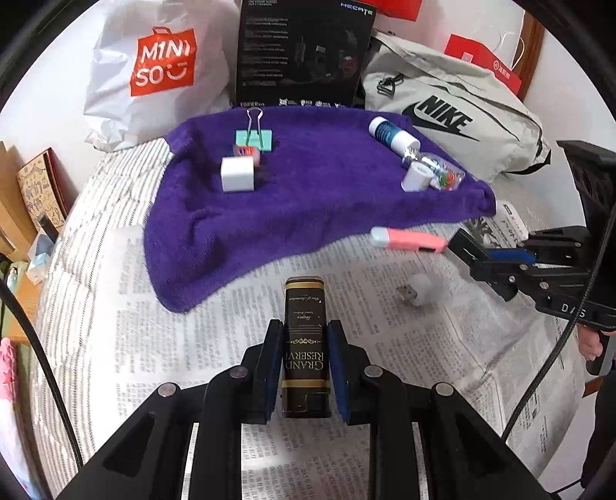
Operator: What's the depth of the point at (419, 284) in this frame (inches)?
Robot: 6.2 inches
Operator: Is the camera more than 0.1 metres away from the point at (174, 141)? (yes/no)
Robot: yes
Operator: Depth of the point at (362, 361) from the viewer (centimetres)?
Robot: 8.2 centimetres
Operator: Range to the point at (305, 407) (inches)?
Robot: 3.6 inches
